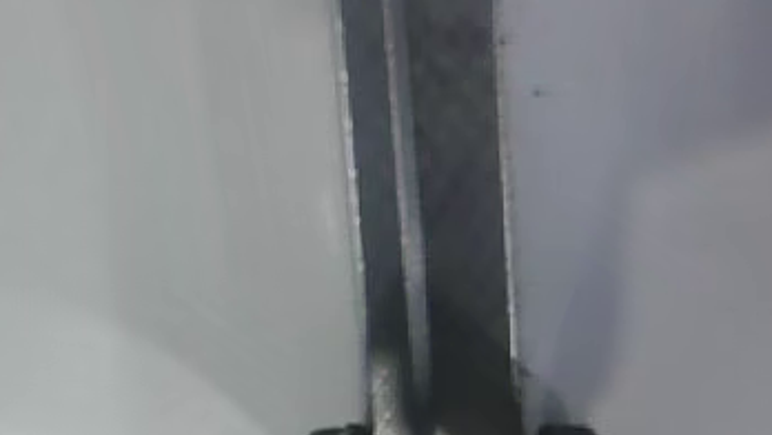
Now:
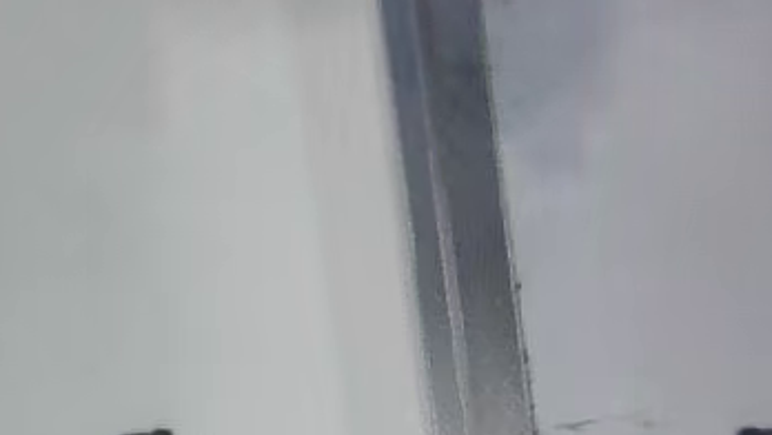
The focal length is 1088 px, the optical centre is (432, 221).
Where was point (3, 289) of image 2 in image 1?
out of view
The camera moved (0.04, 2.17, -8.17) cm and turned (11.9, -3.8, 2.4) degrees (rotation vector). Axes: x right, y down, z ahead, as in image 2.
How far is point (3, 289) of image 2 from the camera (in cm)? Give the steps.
In image 1: out of view, so can't triangulate
Depth by eye: about 19.1 cm
